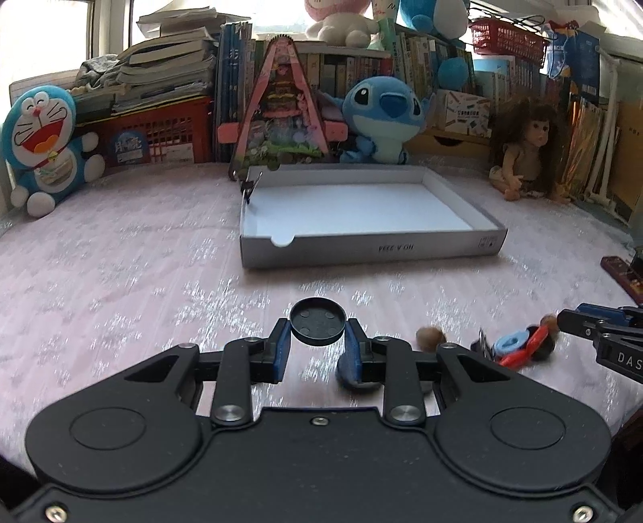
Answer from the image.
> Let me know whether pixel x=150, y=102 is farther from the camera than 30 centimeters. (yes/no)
yes
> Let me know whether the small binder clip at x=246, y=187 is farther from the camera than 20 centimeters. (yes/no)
yes
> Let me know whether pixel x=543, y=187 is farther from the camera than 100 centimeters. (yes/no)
no
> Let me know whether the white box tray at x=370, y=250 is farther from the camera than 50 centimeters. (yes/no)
no
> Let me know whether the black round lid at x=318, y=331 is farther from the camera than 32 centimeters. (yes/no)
no
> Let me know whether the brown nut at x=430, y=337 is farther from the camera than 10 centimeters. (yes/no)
yes
